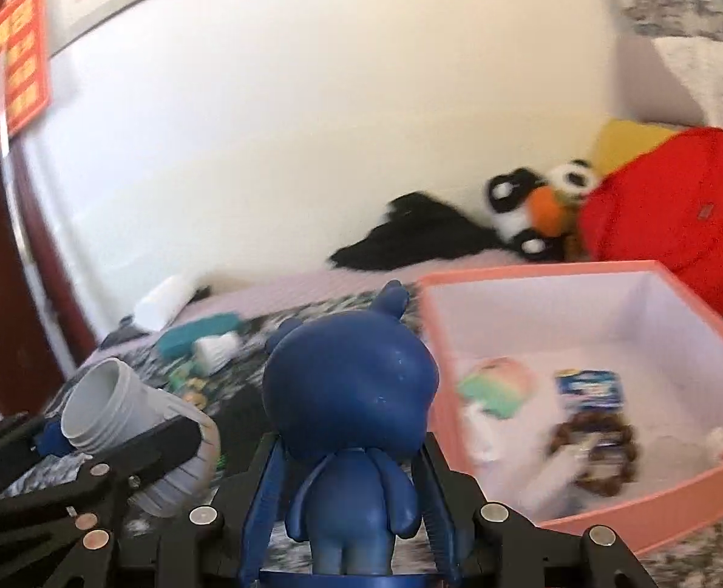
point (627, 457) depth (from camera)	283 mm
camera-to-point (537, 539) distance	61 mm
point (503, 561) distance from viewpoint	56 mm
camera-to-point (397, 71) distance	778 mm
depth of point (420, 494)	92 mm
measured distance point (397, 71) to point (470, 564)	932 mm
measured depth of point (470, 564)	61 mm
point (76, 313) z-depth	947 mm
